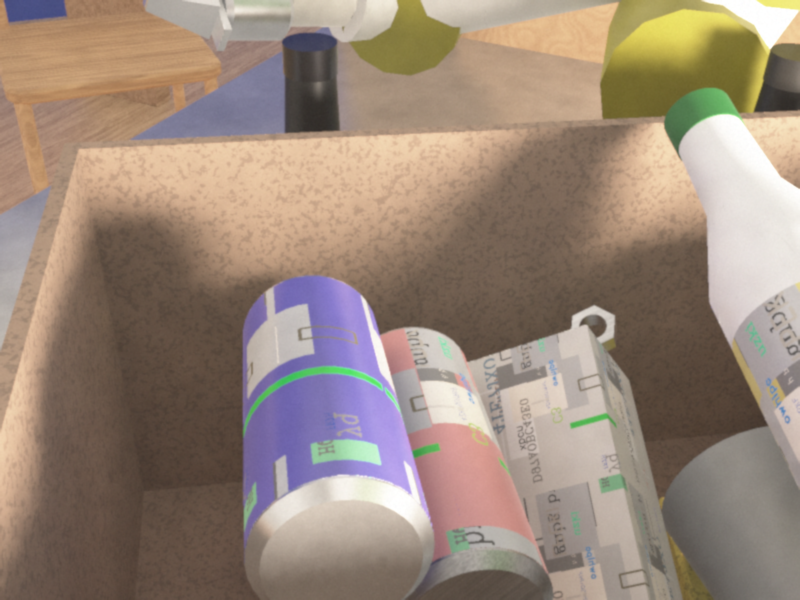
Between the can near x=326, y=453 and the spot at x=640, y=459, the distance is 20.2 cm.
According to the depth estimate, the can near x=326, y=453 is 25.3 cm from the camera.
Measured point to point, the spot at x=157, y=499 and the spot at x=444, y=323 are 19.5 cm apart.
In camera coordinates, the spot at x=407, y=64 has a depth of 77.8 cm.
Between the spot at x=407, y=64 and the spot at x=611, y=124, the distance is 36.7 cm.
